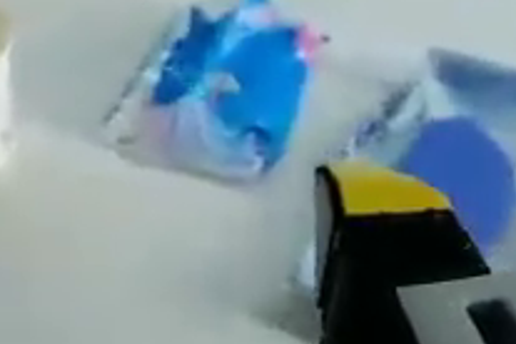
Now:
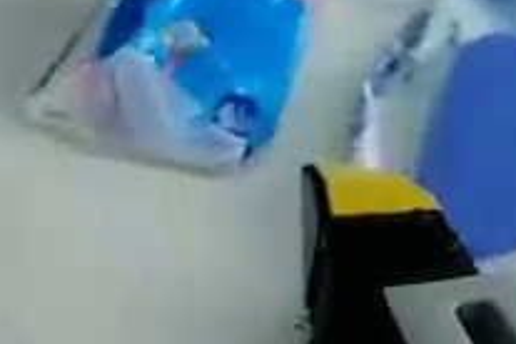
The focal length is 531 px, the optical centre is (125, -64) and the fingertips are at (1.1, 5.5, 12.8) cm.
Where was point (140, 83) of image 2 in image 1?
[188, 112]
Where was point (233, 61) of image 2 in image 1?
[256, 102]
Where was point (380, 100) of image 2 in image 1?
[358, 153]
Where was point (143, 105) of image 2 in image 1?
[190, 129]
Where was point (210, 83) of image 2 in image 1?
[239, 116]
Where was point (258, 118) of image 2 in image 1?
[272, 145]
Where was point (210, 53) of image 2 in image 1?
[241, 96]
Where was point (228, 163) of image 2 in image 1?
[249, 176]
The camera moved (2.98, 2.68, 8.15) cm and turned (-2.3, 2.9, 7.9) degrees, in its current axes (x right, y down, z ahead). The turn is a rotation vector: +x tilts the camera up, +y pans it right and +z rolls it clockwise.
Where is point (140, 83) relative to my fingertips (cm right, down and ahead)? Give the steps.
Same point in image 1: (188, 112)
Lens distortion: too large to triangulate
Depth by eye ≈ 18.4 cm
Right of the camera = (x - centre x) × depth / focal length = (140 - 125) × 18.4 / 531 = 0.5 cm
Down from the camera = (y - centre y) × depth / focal length = (83 - (-64)) × 18.4 / 531 = 5.1 cm
Offset = (right, down, depth) - fingertips = (0.5, 5.1, 18.4) - (1.1, 5.5, 12.8) = (-0.6, -0.4, 5.6) cm
Would closing now pinch that exact spot? no
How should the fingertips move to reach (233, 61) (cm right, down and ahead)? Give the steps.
Same point in image 1: (256, 102)
Lens distortion: too large to triangulate
Depth by eye ≈ 20.8 cm
Right of the camera ≈ 4.3 cm
Down from the camera ≈ 5.1 cm
Offset = (right, down, depth) - fingertips = (4.3, 5.1, 20.8) - (1.1, 5.5, 12.8) = (3.2, -0.4, 8.0) cm
Would closing now pinch that exact spot? no
